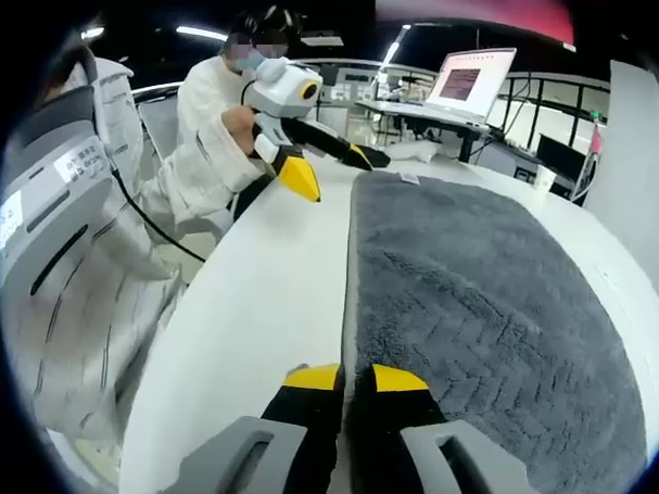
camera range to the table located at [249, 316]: 14.8 centimetres.
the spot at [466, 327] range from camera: 13.2 centimetres.
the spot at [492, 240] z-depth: 22.3 centimetres.
